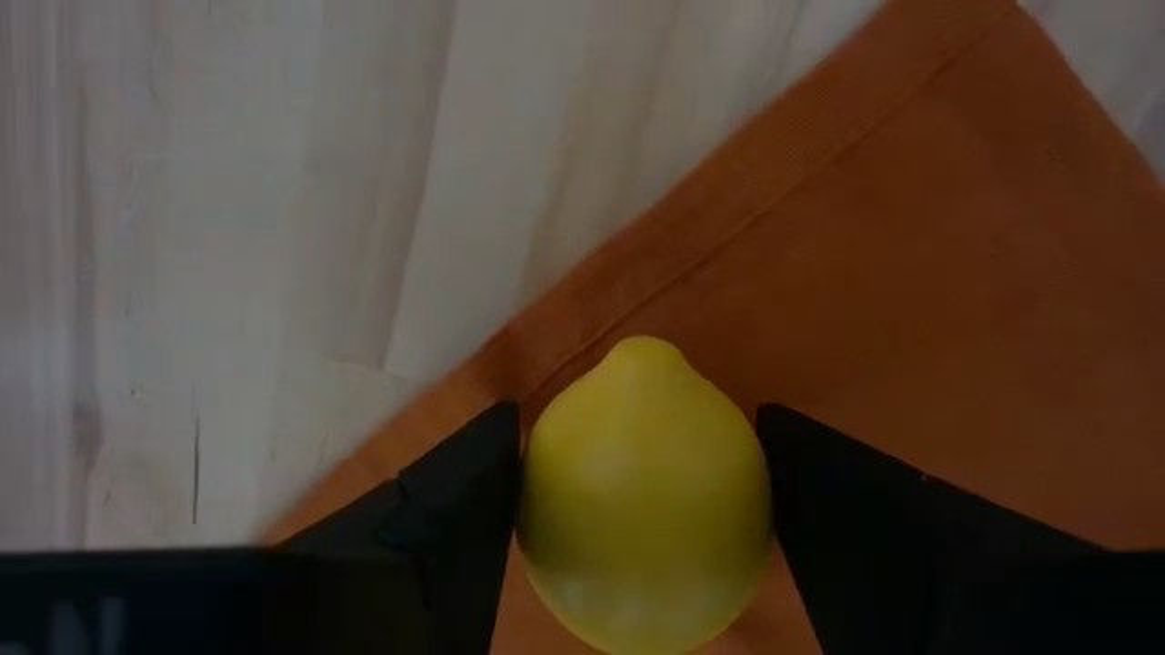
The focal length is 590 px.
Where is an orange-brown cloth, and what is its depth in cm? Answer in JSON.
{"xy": [896, 266], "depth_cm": 10.2}
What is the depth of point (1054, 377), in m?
0.105
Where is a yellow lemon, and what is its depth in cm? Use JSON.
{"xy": [645, 534], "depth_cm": 8.6}
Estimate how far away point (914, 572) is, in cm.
6.2
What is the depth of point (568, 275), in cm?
11.0
